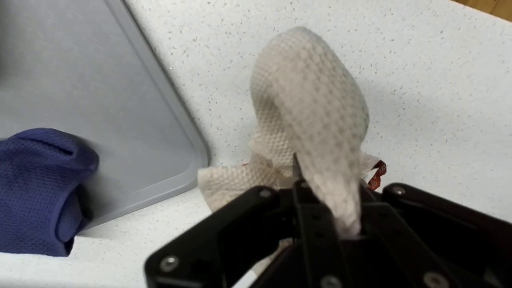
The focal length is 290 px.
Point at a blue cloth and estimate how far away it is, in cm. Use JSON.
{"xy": [49, 162], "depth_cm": 34.5}
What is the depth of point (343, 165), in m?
0.12
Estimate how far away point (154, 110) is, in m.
0.35
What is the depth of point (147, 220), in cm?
43.4
